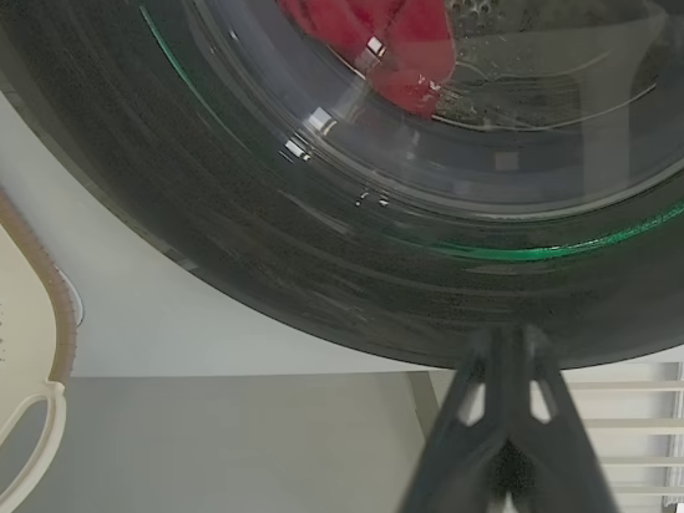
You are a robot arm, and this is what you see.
Along the viewing direction, how far away is the point at (50, 364)? Tell me briefly.

Around 17.9 inches.

depth from camera for the point at (18, 354)
Tell me briefly.

It's about 18.1 inches away.

Tell me the distance from the viewpoint to the point at (257, 101). Tell me briefly.

13.4 inches, roughly.

Let me know the depth of the point at (193, 172). Tell me briefly.

Maybe 13.2 inches.

Checking: how far is the point at (320, 470) from my camera right now? Tell me briefly.

43.4 inches.

